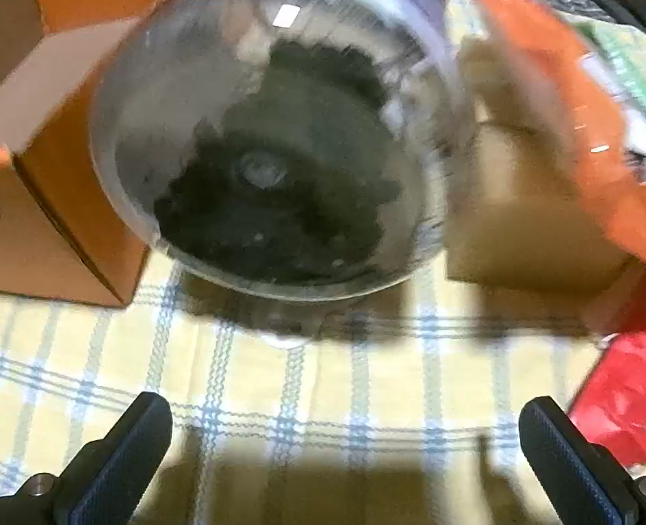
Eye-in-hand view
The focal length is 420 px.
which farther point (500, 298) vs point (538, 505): Point (500, 298).
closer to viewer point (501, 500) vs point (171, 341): Point (501, 500).
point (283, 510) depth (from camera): 120 mm.
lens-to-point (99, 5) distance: 315 mm.
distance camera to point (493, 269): 167 mm.
